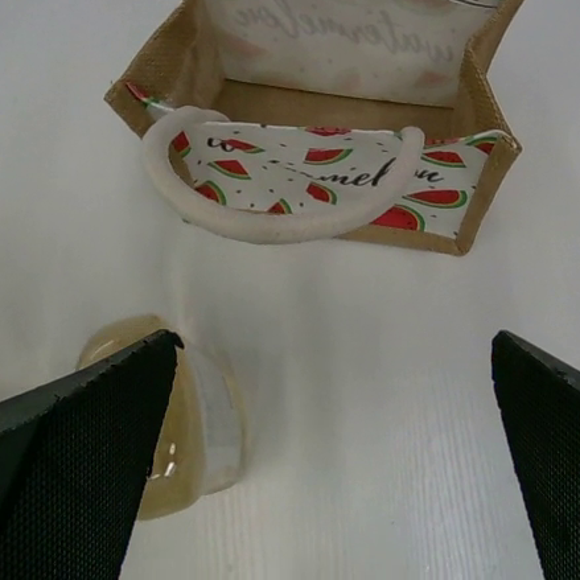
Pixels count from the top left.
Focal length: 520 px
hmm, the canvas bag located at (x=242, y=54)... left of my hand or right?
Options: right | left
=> left
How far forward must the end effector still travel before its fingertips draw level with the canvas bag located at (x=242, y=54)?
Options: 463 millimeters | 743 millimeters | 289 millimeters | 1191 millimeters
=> 289 millimeters
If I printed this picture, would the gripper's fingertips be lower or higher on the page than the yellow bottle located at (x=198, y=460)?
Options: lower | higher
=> higher
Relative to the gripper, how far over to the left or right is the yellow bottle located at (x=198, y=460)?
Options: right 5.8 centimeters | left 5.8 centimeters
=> left 5.8 centimeters
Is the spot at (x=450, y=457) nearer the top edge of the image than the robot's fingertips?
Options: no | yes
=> no
